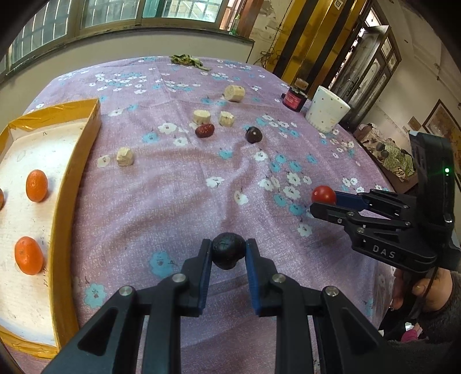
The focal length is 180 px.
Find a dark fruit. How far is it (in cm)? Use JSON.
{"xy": [229, 246], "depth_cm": 11.1}
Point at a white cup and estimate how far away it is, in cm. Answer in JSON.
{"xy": [327, 109], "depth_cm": 33.8}
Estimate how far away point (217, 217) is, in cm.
17.4
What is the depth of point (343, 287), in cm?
16.2
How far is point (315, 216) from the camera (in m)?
0.172
